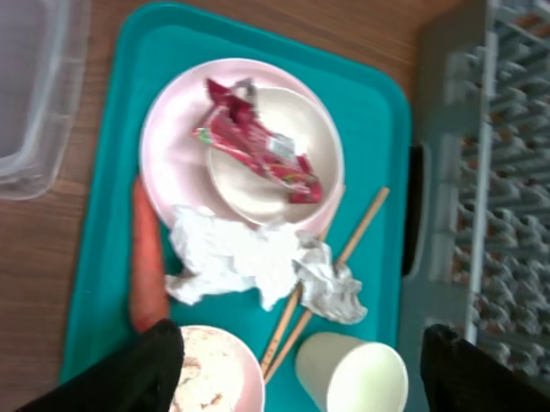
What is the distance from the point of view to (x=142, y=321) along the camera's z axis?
0.29 metres

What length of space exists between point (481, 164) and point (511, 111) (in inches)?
7.55

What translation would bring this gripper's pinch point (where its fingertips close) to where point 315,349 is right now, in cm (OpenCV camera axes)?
(3.1, 9.7, 24.2)

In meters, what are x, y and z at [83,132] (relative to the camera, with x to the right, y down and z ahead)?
(-0.155, -0.060, 0.313)

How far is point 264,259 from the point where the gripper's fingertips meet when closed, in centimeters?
19.9

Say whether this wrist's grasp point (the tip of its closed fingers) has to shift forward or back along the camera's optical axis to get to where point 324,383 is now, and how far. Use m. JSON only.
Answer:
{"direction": "forward", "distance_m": 0.195}

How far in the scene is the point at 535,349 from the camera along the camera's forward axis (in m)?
0.46

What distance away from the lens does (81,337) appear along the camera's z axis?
0.29 metres

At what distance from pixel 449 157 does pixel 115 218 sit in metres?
0.32

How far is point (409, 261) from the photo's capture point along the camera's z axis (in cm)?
39.4

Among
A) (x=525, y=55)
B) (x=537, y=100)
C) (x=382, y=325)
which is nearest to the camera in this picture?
(x=382, y=325)

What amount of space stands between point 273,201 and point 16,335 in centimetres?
22.5

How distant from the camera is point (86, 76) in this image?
1.039 ft

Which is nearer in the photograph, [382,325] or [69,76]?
[69,76]

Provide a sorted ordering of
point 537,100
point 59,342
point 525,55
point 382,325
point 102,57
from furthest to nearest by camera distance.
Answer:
point 537,100
point 525,55
point 382,325
point 102,57
point 59,342

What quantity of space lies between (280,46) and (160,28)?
11.1 cm

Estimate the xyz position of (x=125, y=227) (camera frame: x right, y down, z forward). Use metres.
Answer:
(-0.122, 0.017, 0.316)

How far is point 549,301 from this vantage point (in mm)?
475

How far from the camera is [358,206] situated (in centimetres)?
39.8

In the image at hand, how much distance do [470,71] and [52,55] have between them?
1.257 feet

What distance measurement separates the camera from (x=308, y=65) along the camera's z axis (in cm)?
38.7

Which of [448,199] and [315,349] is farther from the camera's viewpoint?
[448,199]

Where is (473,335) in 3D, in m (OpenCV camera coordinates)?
(0.178, 0.116, 0.318)

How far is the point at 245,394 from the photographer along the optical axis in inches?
12.40

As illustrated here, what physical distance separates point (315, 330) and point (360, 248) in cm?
9.7

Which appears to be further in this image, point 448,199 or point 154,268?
point 448,199

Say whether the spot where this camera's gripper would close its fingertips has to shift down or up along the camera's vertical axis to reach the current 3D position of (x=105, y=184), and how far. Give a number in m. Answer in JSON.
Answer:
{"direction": "up", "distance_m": 0.051}
